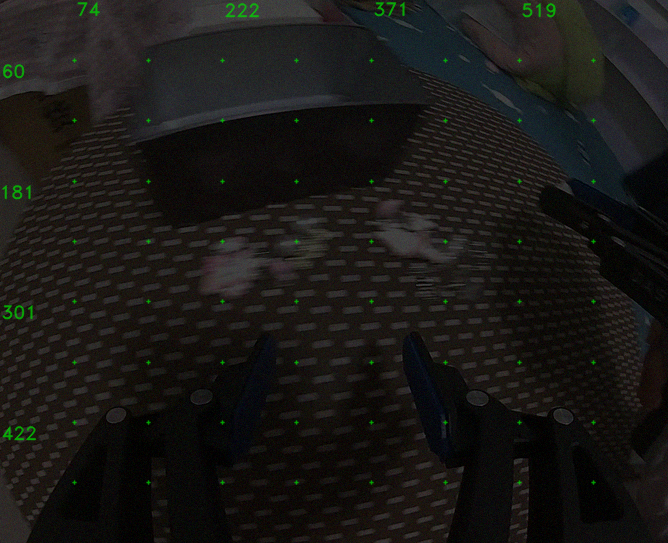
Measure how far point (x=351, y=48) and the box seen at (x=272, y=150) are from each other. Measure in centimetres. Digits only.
11.8
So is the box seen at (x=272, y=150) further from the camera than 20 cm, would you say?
no
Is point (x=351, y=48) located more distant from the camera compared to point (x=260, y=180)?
yes
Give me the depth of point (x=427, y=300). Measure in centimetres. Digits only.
16.8
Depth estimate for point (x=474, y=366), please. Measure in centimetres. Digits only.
15.8
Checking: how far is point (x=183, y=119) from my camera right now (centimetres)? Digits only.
18.1
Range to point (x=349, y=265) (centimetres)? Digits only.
16.7
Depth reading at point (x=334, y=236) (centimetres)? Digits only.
17.2
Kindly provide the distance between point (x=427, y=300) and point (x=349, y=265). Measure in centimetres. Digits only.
4.9
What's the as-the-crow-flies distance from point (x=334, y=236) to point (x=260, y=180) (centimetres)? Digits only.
5.2
